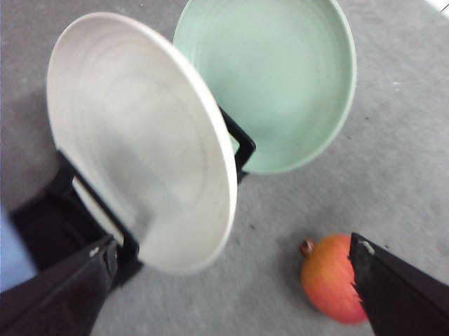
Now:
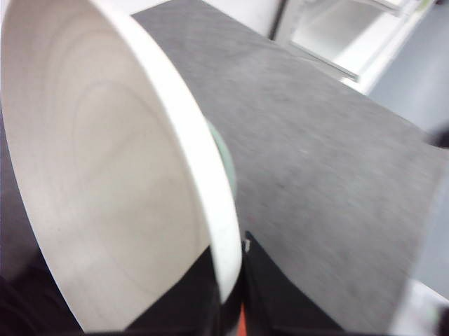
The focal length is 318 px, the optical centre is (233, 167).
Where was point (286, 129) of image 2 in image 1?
[376, 54]
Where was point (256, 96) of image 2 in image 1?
[343, 11]
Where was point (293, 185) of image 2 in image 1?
[381, 119]
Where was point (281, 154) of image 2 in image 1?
[369, 82]
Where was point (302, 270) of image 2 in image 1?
[386, 213]
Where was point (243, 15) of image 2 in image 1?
out of view
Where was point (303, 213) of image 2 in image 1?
[390, 152]
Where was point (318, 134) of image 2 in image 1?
[412, 66]
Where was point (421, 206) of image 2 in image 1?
out of view
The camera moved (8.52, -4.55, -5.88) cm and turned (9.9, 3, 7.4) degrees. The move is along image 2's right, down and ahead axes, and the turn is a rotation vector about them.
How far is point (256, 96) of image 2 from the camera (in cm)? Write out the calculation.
Same point in image 1: (343, 11)
Lens distortion: small
Corrected for the turn = (343, 11) rotated by (-9.9, -3, -7.4) degrees = (302, 66)
Shift in x = 302 − 256 = 46 px
Pixels from centre = 302 − 233 = 69 px
Depth = (focal length × move right − pixels from centre × move ahead) / shift = (318 × 8.52 − 69 × (-5.88)) / 46 = (2709.36 − (-405.72)) / 46 = 3115.08 / 46 = 67.7 cm
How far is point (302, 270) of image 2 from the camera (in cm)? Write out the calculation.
Same point in image 1: (386, 213)
Lens distortion: small
Corrected for the turn = (386, 213) rotated by (-9.9, -3, -7.4) degrees = (379, 249)
Shift in x = 379 − 302 = 77 px
Pixels from centre = 379 − 233 = 146 px
Depth = (focal length × move right − pixels from centre × move ahead) / shift = (318 × 8.52 − 146 × (-5.88)) / 77 = (2709.36 − (-858.48)) / 77 = 3567.84 / 77 = 46.3 cm
